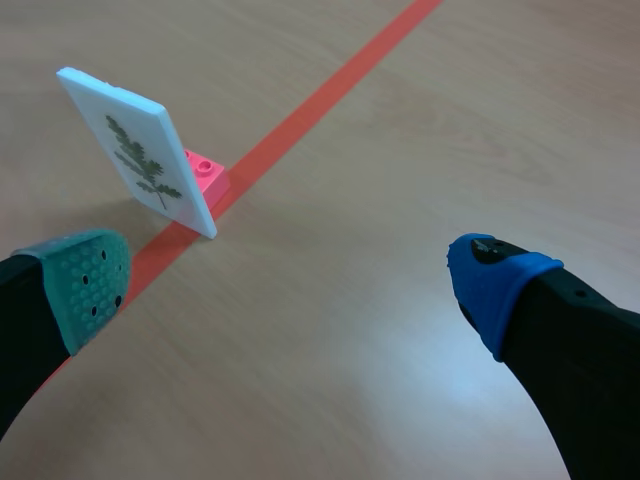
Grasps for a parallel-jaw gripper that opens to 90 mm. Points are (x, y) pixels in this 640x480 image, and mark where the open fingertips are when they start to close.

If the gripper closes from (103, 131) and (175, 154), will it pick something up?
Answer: No

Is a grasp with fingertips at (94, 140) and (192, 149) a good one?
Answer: No

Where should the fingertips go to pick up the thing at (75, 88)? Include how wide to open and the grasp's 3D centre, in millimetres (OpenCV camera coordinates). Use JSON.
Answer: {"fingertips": [[73, 120], [209, 166]], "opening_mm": 77, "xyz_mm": [-88, -45, 183]}

